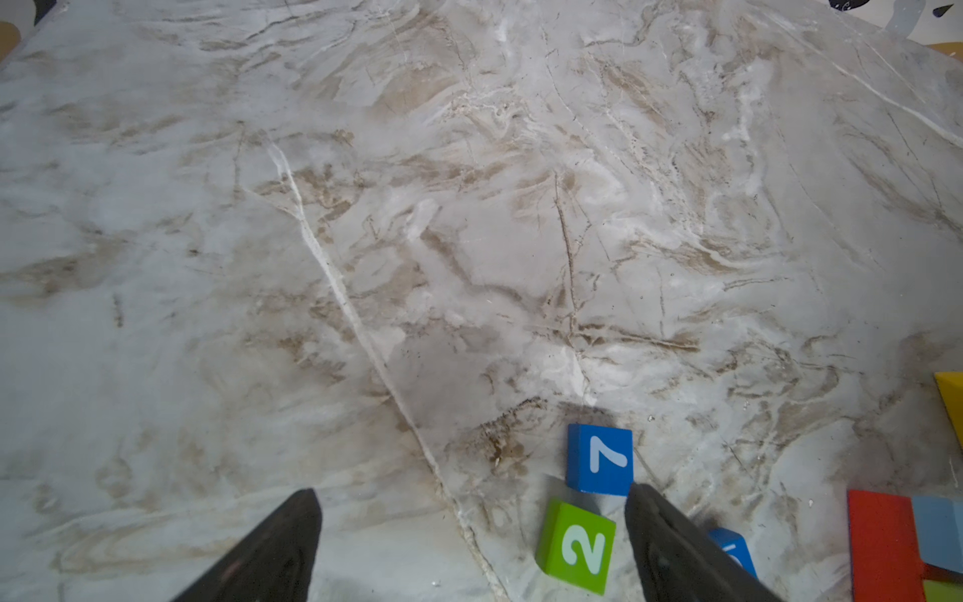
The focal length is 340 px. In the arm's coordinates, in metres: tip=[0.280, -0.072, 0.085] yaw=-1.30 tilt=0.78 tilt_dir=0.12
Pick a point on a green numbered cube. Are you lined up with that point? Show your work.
Green numbered cube: pixel (573, 557)
Spot straight below the gripper: (448, 476)
Error right in the picture ≈ 0.058 m
Error up in the picture ≈ -0.032 m
Picture right, in the arm's axes = (cos(yaw), sin(yaw)) = (cos(-1.30), sin(-1.30)) = (0.267, -0.964)
Picture up, in the arm's axes = (-sin(yaw), cos(yaw)) = (0.964, 0.267)
Move = error right × picture right + error up × picture up = 0.058 × (0.267, -0.964) + (-0.032) × (0.964, 0.267) = (-0.015, -0.064) m
Goal = tip + move = (0.280, -0.072) + (-0.015, -0.064) = (0.265, -0.136) m
Length of the move = √((-0.015)² + (-0.064)²) = 0.066 m
Lined up (within 0.02 m)? 0.066 ≥ 0.02, so no
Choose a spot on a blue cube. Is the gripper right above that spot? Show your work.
Blue cube: pixel (600, 446)
Spot straight below the gripper: (448, 476)
Error right in the picture ≈ 0.075 m
Error up in the picture ≈ 0.013 m
Picture right, in the arm's axes = (cos(yaw), sin(yaw)) = (cos(-1.30), sin(-1.30)) = (0.267, -0.964)
Picture up, in the arm's axes = (-sin(yaw), cos(yaw)) = (0.964, 0.267)
Move = error right × picture right + error up × picture up = 0.075 × (0.267, -0.964) + 0.013 × (0.964, 0.267) = (0.033, -0.069) m
Goal = tip + move = (0.280, -0.072) + (0.033, -0.069) = (0.313, -0.141) m
Length of the move = √(0.033² + (-0.069)²) = 0.076 m
Lined up (within 0.02 m)? 0.076 ≥ 0.02, so no
